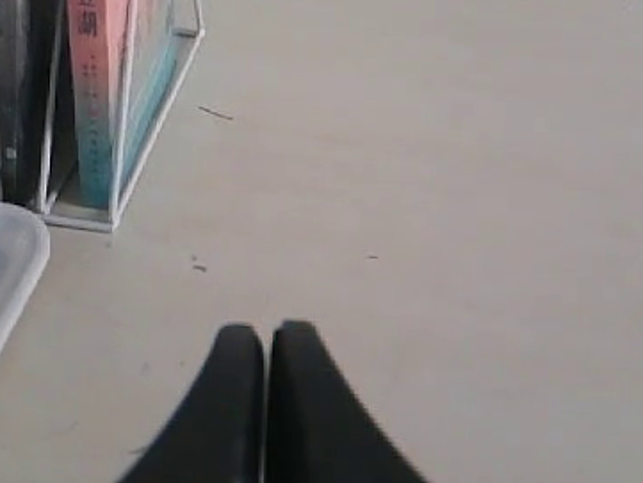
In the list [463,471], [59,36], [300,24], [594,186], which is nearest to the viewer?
[463,471]

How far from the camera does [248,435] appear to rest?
9.0 cm

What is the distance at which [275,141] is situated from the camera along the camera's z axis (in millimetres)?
462

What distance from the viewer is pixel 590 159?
47.2cm

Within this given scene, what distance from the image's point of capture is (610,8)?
61.3 centimetres

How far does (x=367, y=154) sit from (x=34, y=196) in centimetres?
16.9

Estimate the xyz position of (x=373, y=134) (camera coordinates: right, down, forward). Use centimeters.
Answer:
(2.8, -5.8, 47.3)

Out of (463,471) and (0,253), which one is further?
(0,253)

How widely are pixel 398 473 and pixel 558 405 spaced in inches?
10.97

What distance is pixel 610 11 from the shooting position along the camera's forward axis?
2.004 ft

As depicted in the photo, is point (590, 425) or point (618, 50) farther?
point (618, 50)

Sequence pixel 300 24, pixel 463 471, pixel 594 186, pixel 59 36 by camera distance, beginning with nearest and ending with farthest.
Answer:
1. pixel 463 471
2. pixel 59 36
3. pixel 594 186
4. pixel 300 24

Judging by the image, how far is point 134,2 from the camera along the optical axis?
375mm

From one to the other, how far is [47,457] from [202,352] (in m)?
0.07

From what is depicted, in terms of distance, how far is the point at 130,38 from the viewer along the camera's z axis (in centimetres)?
37.8

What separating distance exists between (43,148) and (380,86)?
20.8cm

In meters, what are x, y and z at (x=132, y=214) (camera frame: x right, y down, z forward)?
(-0.088, -0.012, 0.408)

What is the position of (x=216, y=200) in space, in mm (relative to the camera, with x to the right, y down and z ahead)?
(-51, -20, 421)

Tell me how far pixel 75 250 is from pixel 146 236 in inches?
1.26

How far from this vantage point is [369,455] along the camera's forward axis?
8.7 cm

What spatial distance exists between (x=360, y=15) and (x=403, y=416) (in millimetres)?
324

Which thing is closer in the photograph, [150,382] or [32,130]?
[150,382]

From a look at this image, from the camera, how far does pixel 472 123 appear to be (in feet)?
1.60
